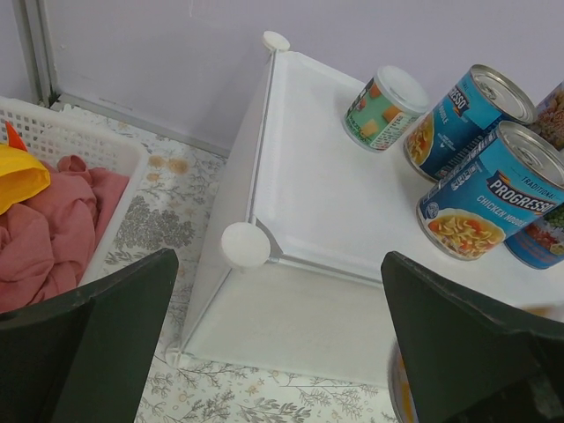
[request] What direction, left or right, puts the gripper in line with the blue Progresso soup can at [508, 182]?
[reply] right
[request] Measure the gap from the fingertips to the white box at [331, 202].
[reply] 16.9 cm
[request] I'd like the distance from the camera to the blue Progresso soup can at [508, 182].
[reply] 27.7 cm
